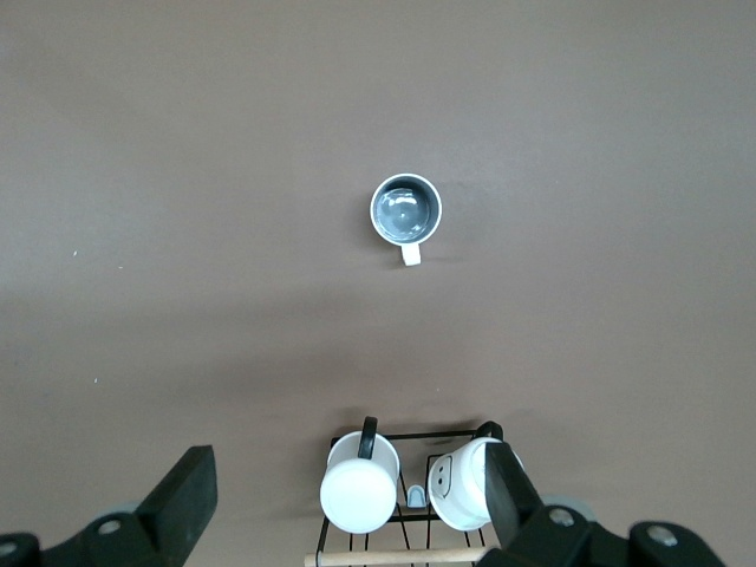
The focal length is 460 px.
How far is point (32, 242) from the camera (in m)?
0.635
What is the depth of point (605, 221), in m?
0.612
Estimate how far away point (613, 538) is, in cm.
10.4
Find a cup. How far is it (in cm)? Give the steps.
Pixel: (358, 489)
Endpoints: (354, 533), (365, 418)
Size in the image = sqrt((365 - 354)^2 + (533 - 418)^2) = 116 px
Physical size: about 12.5 cm
Depth = focal length * physical size / size in the image = 460 * 12.5 / 116 = 49.6 cm
